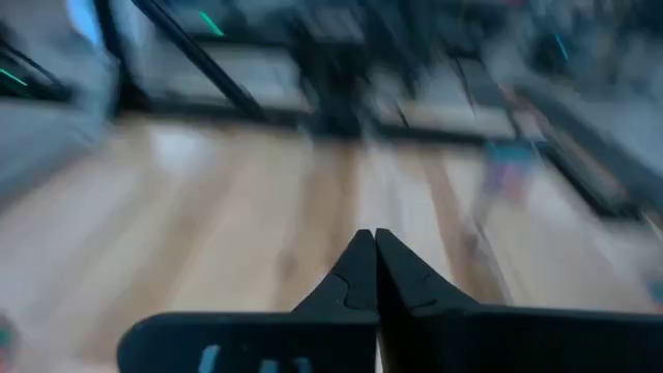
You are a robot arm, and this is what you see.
Input: how far away is point x=369, y=200 from point x=621, y=26
Answer in inches. No need to be exact. Leave out the unit.
Output: 167
Input: Estimate the distance that separates point x=105, y=84 and point x=67, y=179. Answer in inches. No need to be exact. Leave out the unit.
Output: 7
Input: distance from camera to point x=621, y=26 in inches? No need to be exact. Leave out the unit.
Output: 128
Input: How far into the scene is point x=369, y=200, counting from the camera in inches? No need to be exact. Leave out the unit.
Output: 18
